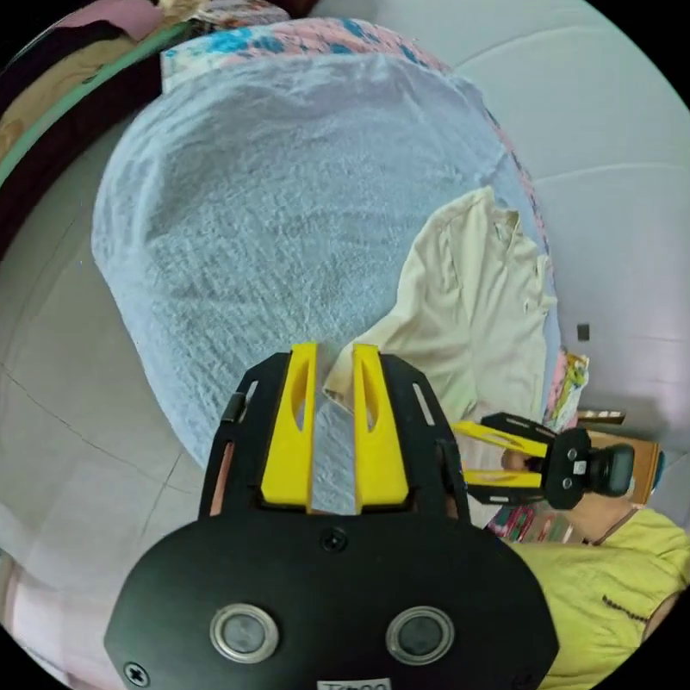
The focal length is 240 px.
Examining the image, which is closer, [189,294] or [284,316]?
[189,294]

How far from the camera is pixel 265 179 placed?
19.5 centimetres

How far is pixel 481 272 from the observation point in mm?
419

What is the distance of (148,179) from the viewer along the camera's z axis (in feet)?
0.43

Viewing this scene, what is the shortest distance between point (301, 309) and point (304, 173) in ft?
0.49

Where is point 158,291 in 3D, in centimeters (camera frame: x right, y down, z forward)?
(-14.6, -4.3, 15.4)

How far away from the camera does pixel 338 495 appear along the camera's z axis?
25.8 cm

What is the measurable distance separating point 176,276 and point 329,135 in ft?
0.79

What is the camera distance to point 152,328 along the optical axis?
158mm

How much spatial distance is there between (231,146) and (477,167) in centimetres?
59.0

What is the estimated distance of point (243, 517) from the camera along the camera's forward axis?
0.05m

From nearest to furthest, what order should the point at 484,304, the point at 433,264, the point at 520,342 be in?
the point at 433,264, the point at 484,304, the point at 520,342

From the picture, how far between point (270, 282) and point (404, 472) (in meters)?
0.19

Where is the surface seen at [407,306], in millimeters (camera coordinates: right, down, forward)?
(74, -46, 279)

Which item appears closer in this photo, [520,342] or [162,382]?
[162,382]

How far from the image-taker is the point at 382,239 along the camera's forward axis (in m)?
0.28

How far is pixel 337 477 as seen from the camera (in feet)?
0.84

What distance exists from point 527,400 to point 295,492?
0.91 metres

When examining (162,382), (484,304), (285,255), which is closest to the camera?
(162,382)

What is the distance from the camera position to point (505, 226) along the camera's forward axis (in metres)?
0.54

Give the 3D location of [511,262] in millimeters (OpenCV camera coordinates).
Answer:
(456, -226, 554)

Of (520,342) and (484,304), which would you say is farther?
(520,342)

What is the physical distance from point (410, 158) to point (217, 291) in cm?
35.7
